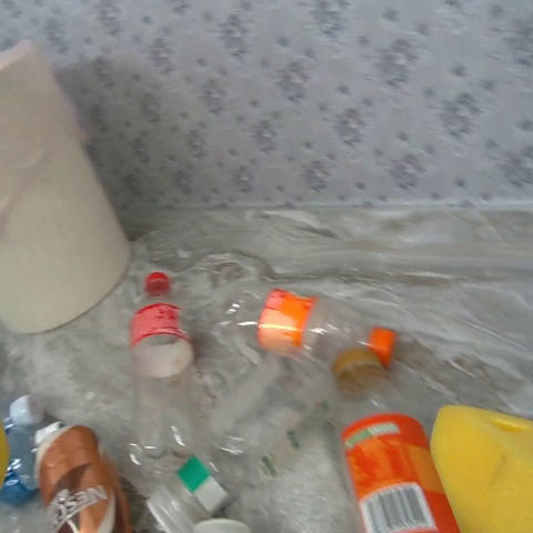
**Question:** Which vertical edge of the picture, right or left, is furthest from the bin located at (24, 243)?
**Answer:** right

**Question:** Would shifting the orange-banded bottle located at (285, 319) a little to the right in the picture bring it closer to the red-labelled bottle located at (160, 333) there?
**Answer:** no

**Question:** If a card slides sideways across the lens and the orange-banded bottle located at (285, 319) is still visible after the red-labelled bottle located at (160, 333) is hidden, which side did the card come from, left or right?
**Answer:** left

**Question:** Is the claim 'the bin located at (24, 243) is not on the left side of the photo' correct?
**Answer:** no

